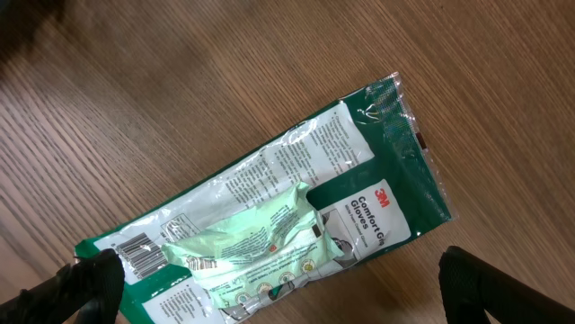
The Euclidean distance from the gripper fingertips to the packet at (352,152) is 158 millimeters.
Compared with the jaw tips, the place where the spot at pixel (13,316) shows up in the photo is lower.
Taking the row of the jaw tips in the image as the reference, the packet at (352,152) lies above it.
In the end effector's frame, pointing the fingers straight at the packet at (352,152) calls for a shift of 53 millimeters right and 25 millimeters down.
